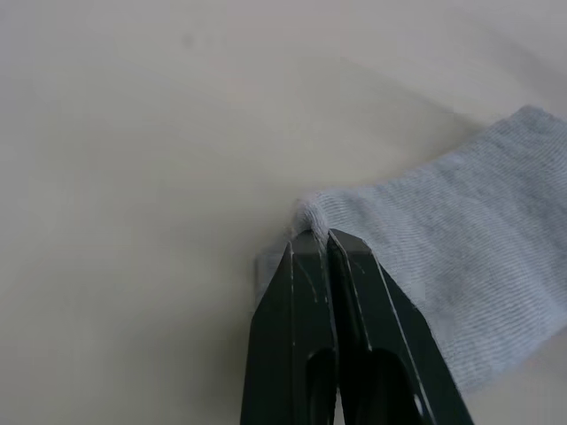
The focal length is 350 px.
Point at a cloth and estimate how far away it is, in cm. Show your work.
Location: (467, 230)
Edges: (423, 167), (506, 368)
Apparent size = √((506 - 423)² + (368 - 167)²) = 217 px
Real size ≈ 7.2 cm
Depth = focal length × real size / apparent size = 350 × 7.2 / 217 = 11.6 cm
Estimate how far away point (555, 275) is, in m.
0.111
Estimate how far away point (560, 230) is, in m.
0.120
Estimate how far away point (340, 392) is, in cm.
6.3
